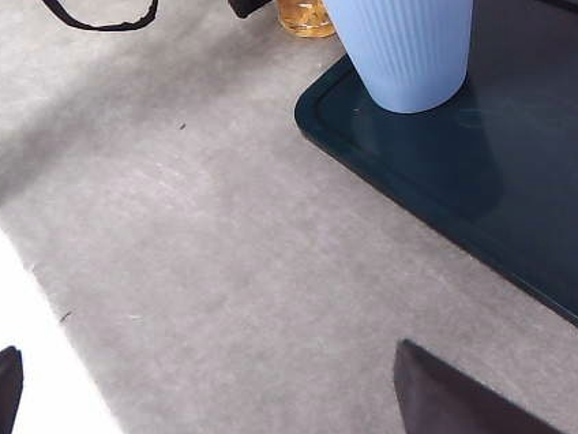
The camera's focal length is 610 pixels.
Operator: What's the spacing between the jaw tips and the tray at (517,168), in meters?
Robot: 0.248 m
